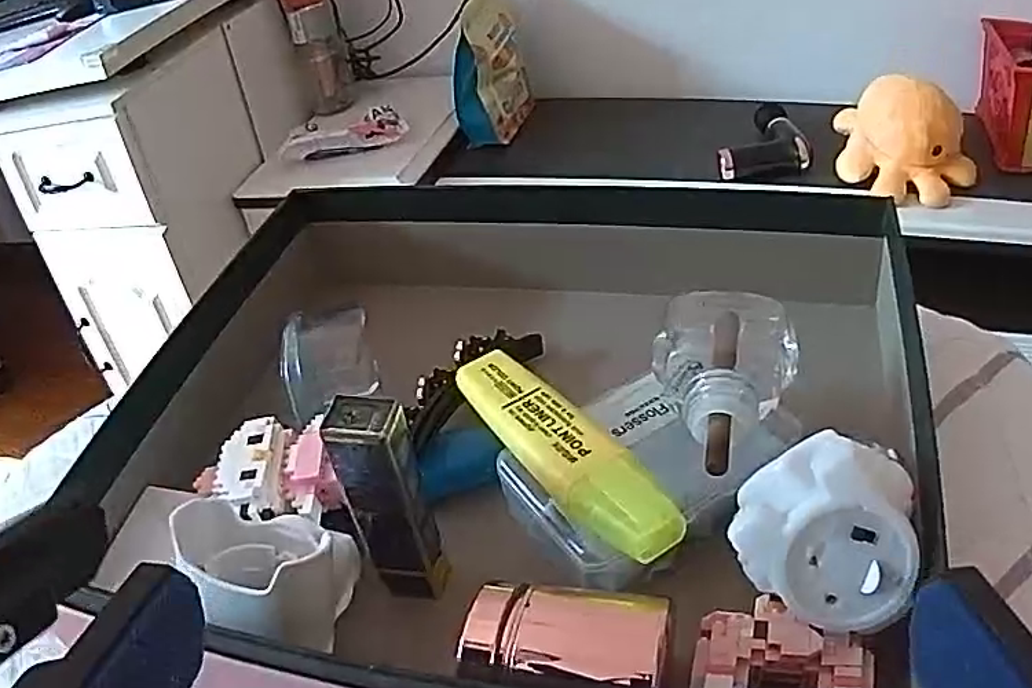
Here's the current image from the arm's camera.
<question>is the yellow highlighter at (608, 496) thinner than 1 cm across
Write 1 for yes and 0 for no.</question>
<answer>0</answer>
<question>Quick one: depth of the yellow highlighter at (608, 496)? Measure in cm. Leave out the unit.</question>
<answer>23.5</answer>
